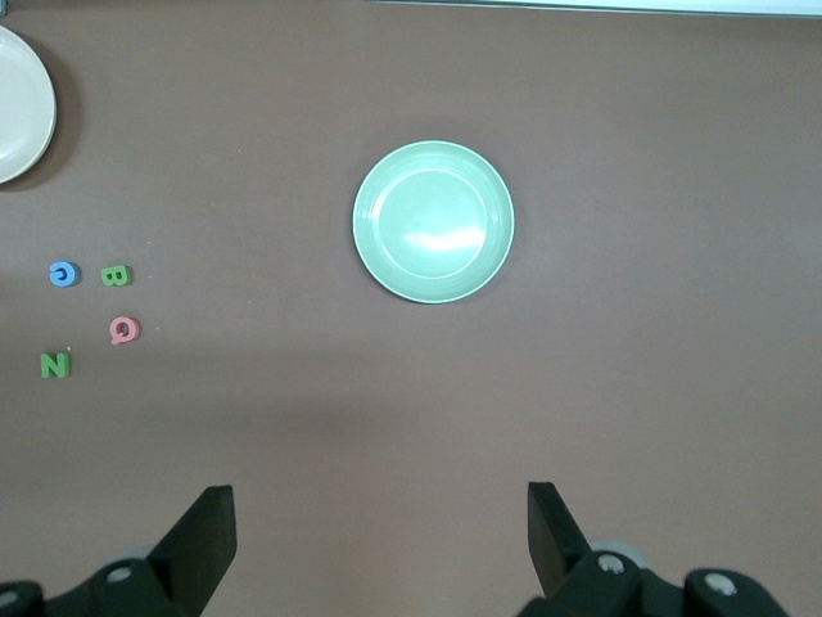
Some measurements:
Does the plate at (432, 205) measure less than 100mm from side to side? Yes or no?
no

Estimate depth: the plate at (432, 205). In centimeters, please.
I'd estimate 62.7cm.

